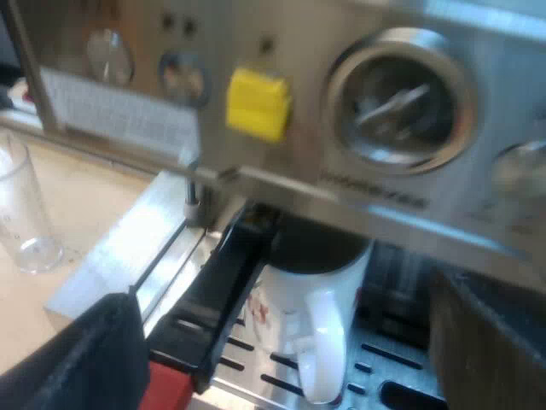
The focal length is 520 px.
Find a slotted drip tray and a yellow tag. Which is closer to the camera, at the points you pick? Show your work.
Slotted drip tray: at (242, 377), depth ≈ 33.9 cm
Yellow tag: at (256, 102), depth ≈ 16.5 cm
Comparison: 16.5 < 33.9
Answer: yellow tag
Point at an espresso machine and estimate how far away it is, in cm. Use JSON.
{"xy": [308, 51], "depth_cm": 15.0}
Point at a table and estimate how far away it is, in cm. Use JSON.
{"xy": [78, 196], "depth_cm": 51.9}
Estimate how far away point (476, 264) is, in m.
0.18
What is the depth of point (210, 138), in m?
0.19
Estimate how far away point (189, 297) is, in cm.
21.4
